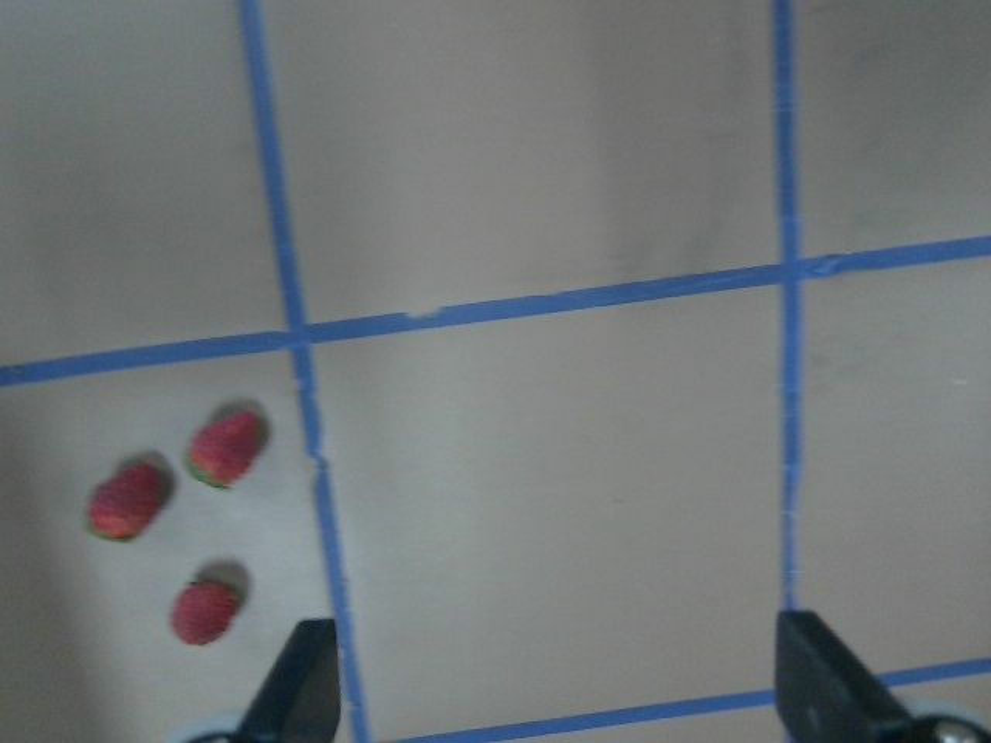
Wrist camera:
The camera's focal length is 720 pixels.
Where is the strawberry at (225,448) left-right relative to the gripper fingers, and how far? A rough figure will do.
left: 141 mm
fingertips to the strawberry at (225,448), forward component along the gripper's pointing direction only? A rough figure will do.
175 mm
